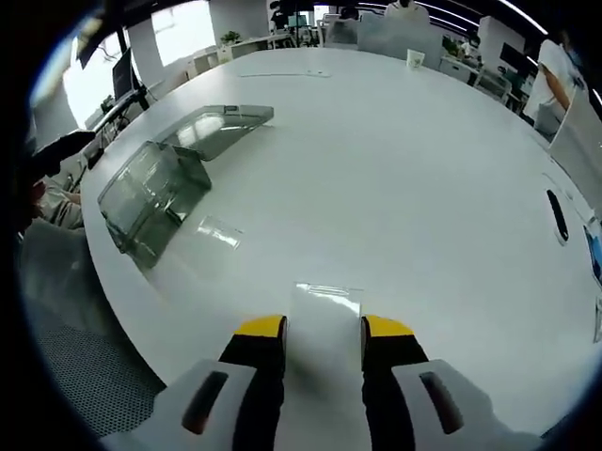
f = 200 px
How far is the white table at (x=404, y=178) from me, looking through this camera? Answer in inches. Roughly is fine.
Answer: Roughly 7 in from the viewpoint.
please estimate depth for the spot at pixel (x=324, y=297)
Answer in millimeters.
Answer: Close to 130 mm.
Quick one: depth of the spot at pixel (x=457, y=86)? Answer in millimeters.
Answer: Around 462 mm.
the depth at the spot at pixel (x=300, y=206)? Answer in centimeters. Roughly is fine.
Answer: 17 cm.
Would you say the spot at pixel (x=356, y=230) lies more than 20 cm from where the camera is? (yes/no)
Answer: no
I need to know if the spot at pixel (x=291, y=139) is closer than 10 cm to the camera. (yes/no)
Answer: no
